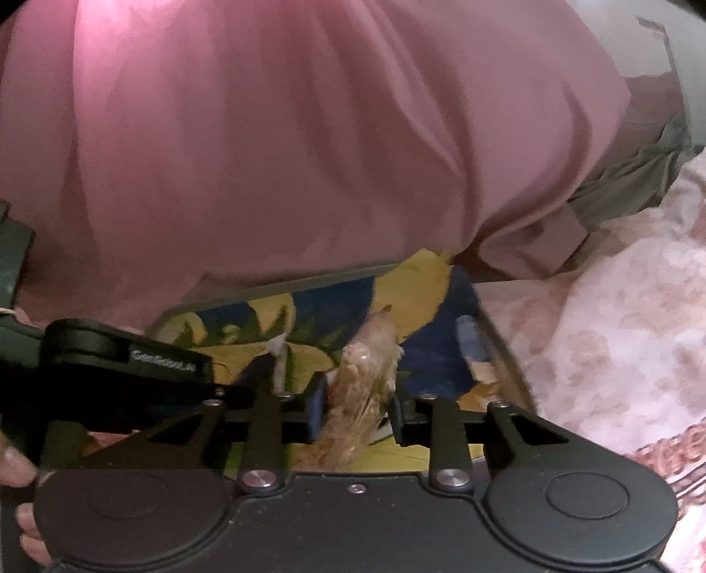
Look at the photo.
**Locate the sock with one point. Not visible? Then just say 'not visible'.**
not visible

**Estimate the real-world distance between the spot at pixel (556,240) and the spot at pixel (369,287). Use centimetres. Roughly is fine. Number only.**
23

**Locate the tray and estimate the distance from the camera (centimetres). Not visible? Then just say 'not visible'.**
(282,287), 38 cm

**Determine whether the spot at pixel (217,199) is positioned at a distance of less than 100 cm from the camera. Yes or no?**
yes

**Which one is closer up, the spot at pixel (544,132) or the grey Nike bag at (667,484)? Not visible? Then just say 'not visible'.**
not visible

